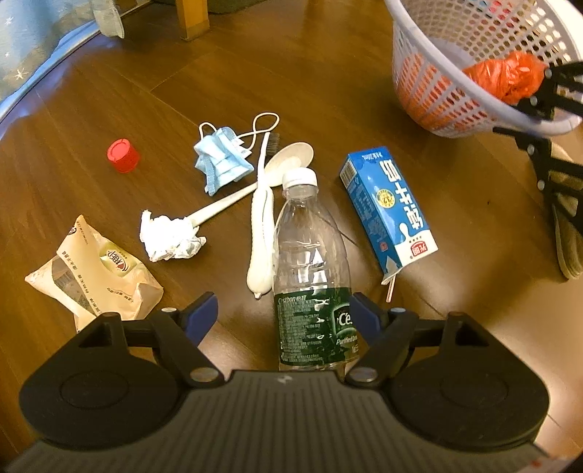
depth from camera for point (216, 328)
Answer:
0.236 meters
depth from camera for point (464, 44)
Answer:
0.264 meters
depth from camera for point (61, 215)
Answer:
0.262 meters
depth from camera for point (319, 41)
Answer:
0.396 meters
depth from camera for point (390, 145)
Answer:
0.319 meters
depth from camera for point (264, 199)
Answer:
0.265 meters
